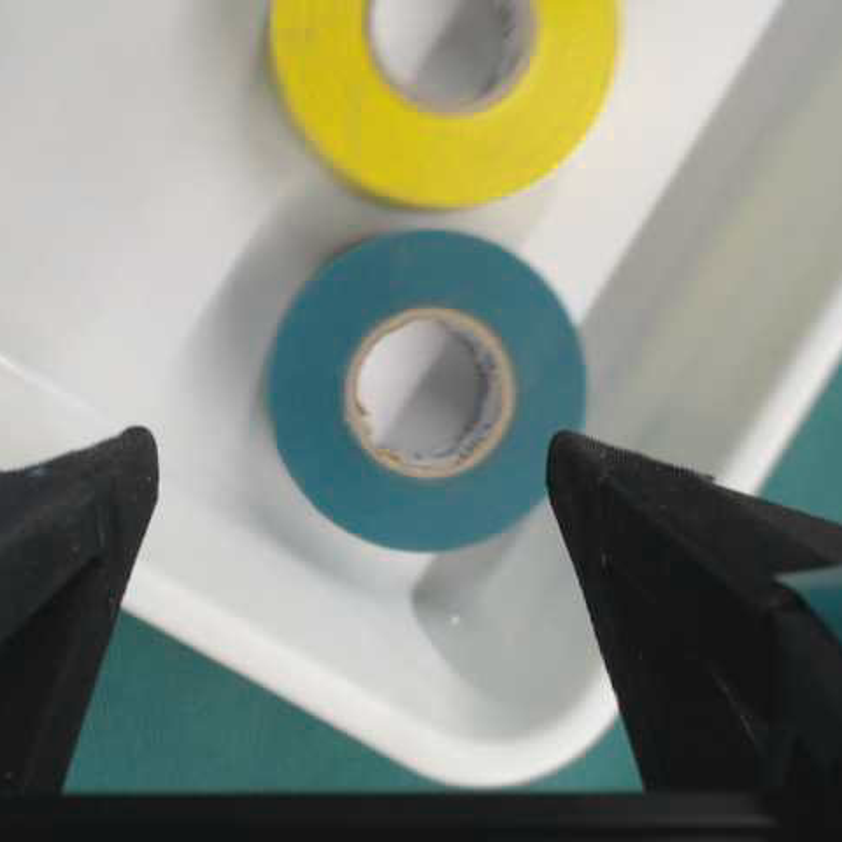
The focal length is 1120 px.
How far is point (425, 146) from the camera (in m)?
0.237
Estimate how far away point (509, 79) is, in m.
0.239
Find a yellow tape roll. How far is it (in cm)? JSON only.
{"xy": [418, 156], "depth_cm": 23.7}
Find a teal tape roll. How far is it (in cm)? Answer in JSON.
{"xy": [406, 500], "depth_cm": 24.5}
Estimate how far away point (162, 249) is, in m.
0.251
